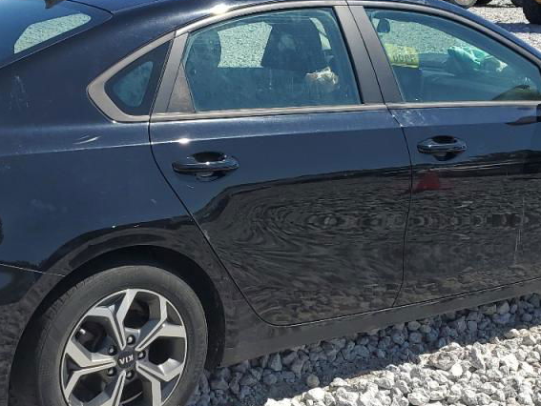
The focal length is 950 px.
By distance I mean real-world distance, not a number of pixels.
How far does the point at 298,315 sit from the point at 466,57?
58.4 inches

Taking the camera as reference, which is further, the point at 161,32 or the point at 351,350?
the point at 351,350

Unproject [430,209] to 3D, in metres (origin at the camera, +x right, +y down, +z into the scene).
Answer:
(0.65, 0.03, 3.99)

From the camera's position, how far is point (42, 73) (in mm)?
3164

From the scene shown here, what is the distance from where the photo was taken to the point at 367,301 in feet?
12.9

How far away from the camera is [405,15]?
164 inches

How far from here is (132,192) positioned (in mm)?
3152

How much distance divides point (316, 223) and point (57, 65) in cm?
115

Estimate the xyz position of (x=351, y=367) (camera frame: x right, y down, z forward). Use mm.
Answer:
(355, 730, 4249)

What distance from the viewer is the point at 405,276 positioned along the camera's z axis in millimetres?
3994

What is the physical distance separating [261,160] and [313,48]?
2.12ft

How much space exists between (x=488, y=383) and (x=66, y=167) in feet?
7.03

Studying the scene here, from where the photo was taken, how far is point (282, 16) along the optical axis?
382 centimetres

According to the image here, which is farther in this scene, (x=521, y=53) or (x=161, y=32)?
(x=521, y=53)

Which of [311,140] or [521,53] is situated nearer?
[311,140]

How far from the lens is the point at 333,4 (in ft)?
12.9

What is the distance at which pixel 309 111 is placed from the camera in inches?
146

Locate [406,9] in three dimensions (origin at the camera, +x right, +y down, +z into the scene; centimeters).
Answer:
(58, -84, 417)

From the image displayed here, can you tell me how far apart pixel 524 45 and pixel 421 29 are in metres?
0.65

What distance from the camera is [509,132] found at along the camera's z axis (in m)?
4.25

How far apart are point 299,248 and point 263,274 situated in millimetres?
181
